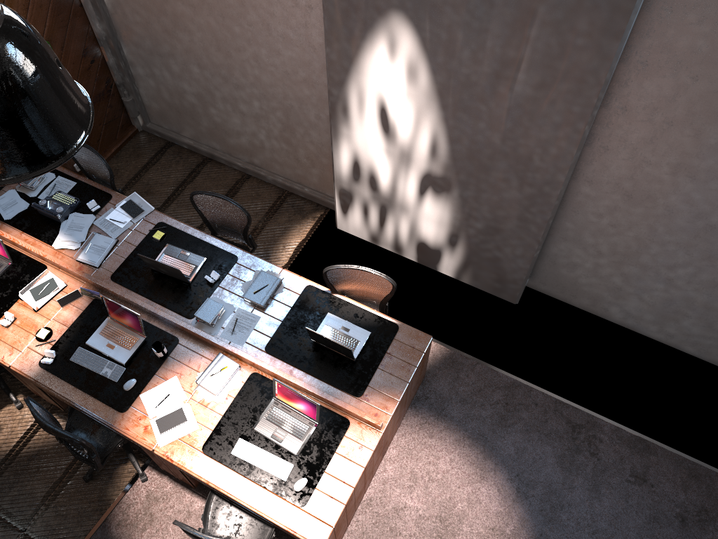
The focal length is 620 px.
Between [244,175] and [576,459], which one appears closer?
[576,459]

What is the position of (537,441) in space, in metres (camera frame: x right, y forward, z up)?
(1.47, 5.13, -1.41)

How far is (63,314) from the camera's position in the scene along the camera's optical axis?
497 cm

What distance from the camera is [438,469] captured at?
5003 millimetres

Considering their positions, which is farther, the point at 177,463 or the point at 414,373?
the point at 414,373

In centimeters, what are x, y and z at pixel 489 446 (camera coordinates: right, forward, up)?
(107, 510, -145)

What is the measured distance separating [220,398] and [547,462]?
2656 millimetres

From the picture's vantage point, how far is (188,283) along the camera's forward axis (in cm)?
511

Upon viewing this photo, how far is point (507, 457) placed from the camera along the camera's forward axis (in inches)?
199

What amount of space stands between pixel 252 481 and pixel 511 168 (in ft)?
9.30

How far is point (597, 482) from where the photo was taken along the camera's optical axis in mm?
4938

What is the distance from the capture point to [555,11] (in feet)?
11.1

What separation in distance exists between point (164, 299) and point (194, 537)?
6.39ft

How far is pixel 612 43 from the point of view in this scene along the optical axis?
3.38m

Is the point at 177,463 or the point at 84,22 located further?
the point at 84,22

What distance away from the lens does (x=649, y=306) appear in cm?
534

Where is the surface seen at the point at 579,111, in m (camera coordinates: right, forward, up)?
(1.35, 3.81, 0.97)

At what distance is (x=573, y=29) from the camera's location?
11.2 feet

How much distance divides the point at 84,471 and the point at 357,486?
2.32 m

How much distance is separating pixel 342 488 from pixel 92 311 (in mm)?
2442

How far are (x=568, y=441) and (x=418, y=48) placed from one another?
3.33 metres

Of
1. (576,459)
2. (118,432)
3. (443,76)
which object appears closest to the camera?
(443,76)

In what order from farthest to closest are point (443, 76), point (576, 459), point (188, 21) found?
point (188, 21) → point (576, 459) → point (443, 76)
